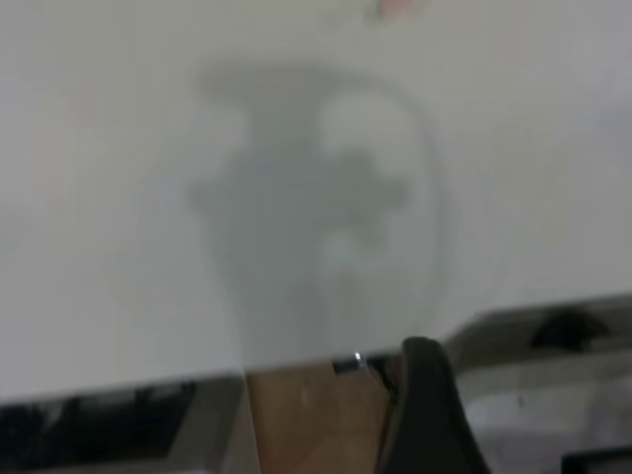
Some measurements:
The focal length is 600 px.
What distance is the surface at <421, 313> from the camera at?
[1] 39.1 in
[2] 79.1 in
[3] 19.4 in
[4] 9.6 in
3

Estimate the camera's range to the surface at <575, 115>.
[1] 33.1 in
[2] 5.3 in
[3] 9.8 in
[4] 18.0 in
4

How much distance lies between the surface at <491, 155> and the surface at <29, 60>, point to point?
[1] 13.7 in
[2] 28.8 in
1

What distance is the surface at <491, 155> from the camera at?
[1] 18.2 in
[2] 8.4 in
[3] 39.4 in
1

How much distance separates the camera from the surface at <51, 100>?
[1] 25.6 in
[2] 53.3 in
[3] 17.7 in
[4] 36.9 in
3

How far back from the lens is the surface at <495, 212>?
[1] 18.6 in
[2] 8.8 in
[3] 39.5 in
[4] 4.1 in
1

